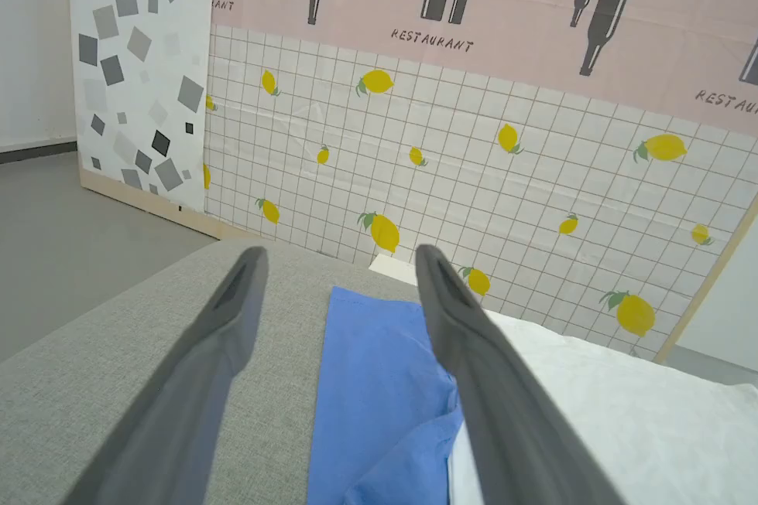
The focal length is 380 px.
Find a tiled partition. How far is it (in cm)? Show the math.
Pixel: (491, 161)
Opposite edges: (205, 124), (721, 253)
Size in pixels = √((721 - 205)² + (253 - 124)²) = 532 px
Physical size ≈ 125.0 cm
Distance from the camera = focal length × physical size / size in pixels = 380 × 125.0 / 532 = 89.3 cm
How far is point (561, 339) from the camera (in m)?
0.42
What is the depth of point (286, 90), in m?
0.97
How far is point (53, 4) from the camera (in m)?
1.47
